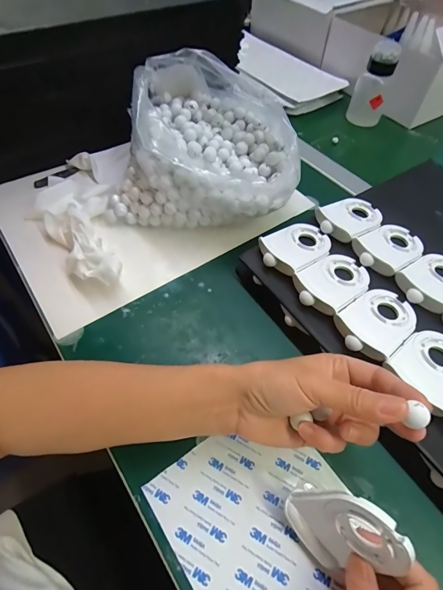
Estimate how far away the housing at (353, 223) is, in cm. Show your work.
Opposite edges: (320, 229), (379, 211)
Actual size ≈ 7.4 cm
Apparent size = √((379 - 320)² + (229 - 211)²) = 62 px
Focal length ≈ 330 px
Distance from the camera = focal length · actual size / apparent size = 330 · 7.4 / 62 = 39.4 cm
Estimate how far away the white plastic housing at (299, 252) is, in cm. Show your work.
Opposite edges: (263, 262), (328, 236)
Actual size ≈ 7.9 cm
Apparent size = √((328 - 263)² + (262 - 236)²) = 70 px
Distance from the camera = focal length · actual size / apparent size = 330 · 7.9 / 70 = 37.2 cm
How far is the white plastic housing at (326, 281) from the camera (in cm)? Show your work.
Opposite edges: (299, 301), (356, 261)
Actual size ≈ 7.2 cm
Apparent size = √((356 - 299)² + (301 - 261)²) = 70 px
Distance from the camera = focal length · actual size / apparent size = 330 · 7.2 / 70 = 33.9 cm
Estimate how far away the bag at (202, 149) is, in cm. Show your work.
Opposite edges: (120, 185), (299, 184)
Actual size ≈ 23.3 cm
Apparent size = √((299 - 120)² + (185 - 184)²) = 179 px
Distance from the camera = focal length · actual size / apparent size = 330 · 23.3 / 179 = 43.0 cm
